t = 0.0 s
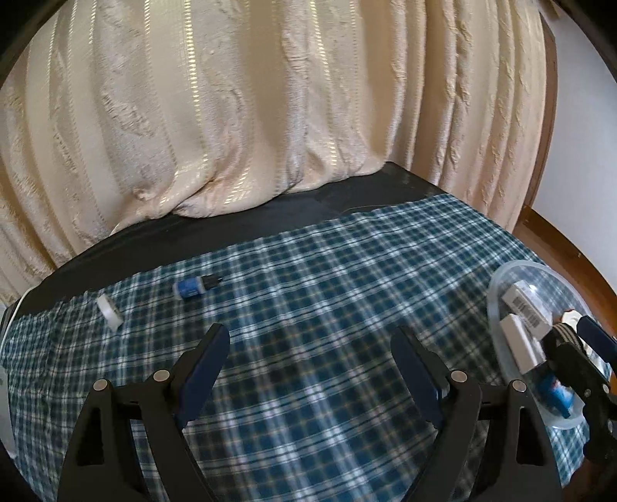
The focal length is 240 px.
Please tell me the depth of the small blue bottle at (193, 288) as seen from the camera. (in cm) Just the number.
23.6
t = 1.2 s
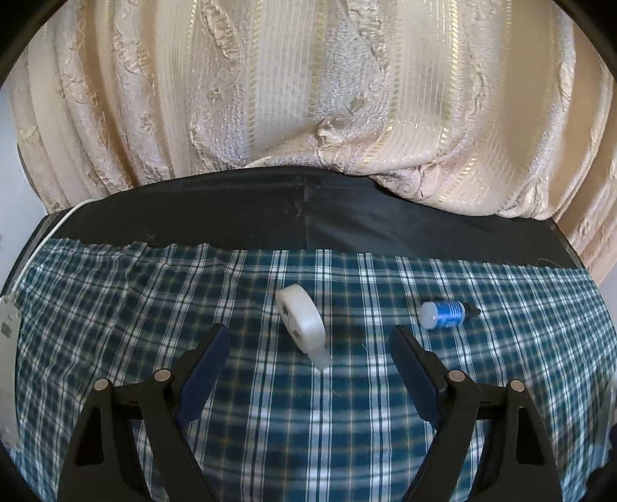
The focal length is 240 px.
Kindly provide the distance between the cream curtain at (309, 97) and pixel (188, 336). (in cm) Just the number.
25.1
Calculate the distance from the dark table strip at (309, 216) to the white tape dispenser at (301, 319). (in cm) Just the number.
14.0
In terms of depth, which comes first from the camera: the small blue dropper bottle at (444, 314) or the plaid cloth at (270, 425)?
plaid cloth
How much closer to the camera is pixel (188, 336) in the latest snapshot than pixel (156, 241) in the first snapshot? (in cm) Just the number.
17.8
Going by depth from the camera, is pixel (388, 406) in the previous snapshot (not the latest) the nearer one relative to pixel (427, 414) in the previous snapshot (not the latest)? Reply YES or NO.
NO
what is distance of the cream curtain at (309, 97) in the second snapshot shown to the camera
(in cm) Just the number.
20.8
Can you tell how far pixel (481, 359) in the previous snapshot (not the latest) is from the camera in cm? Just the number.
17.0
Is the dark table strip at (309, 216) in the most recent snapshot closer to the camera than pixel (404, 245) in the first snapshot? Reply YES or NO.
YES
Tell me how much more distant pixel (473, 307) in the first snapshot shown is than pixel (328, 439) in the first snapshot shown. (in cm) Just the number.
7.5
